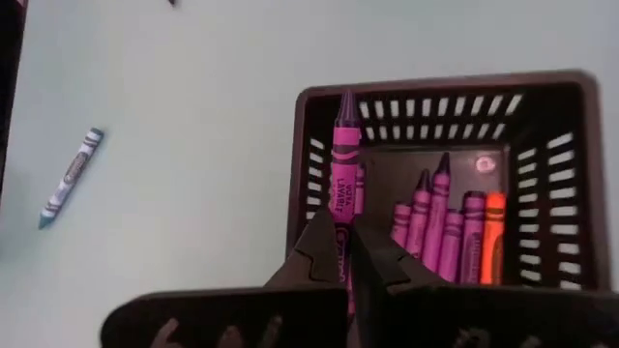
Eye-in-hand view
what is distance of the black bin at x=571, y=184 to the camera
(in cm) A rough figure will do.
The black bin at x=571, y=184 sits about 12 cm away.

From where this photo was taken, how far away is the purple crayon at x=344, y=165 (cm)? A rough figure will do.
The purple crayon at x=344, y=165 sits about 10 cm away.

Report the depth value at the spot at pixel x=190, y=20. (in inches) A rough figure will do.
It's 10 in away.

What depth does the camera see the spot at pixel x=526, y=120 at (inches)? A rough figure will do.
Maybe 5 in.

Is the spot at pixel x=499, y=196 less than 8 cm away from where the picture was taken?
no

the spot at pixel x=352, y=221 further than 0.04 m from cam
yes

